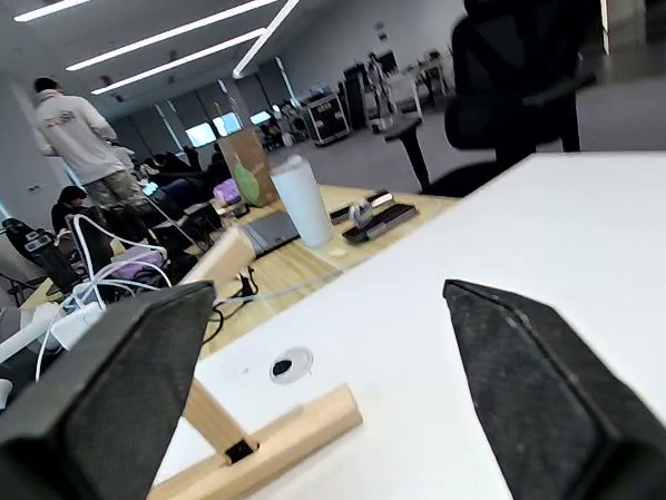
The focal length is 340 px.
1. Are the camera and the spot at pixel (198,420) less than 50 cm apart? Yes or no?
yes
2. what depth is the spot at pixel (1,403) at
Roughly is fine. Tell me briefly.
Maybe 51 cm.
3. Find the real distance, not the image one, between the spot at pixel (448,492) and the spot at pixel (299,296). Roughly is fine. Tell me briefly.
About 38 cm apart.
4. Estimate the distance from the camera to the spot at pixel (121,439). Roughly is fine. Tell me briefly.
About 6 cm from the camera.
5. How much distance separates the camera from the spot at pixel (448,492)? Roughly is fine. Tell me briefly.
Around 23 cm.
